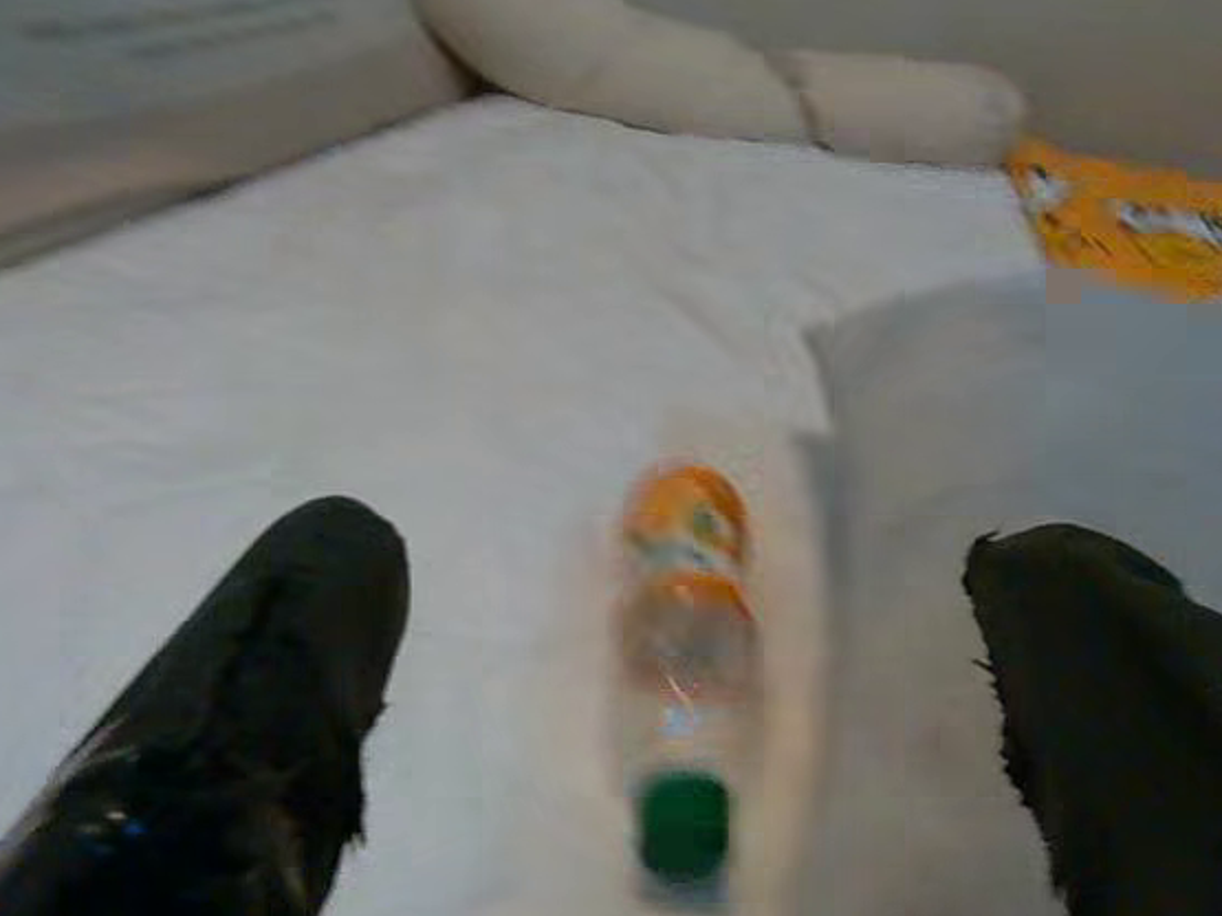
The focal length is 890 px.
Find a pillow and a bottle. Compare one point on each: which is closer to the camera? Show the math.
Pillow: pixel (1011, 404), depth ≈ 27.7 cm
Bottle: pixel (690, 644), depth ≈ 32.7 cm
Depths: 27.7 < 32.7
Closer to the camera: pillow
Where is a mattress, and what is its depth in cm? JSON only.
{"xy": [463, 315], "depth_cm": 59.7}
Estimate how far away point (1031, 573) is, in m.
0.093
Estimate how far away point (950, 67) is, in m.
1.029
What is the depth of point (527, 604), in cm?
37.8
